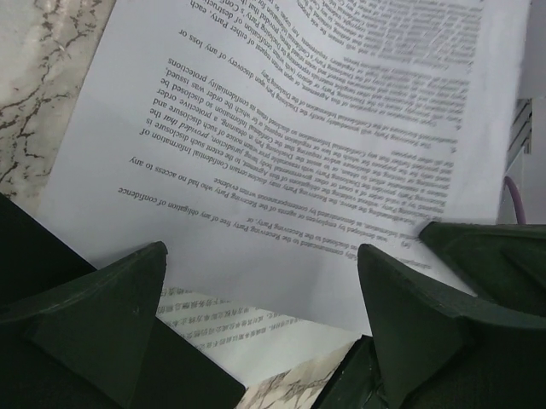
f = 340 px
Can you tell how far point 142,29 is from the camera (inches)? around 5.0in
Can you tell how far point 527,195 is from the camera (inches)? around 21.4in
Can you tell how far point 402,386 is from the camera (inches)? around 3.8in
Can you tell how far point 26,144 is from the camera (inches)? around 4.4in
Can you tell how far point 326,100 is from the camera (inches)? around 7.8in
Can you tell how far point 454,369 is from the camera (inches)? around 2.7in
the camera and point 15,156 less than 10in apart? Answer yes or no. yes
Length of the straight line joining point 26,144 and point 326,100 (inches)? around 5.9in
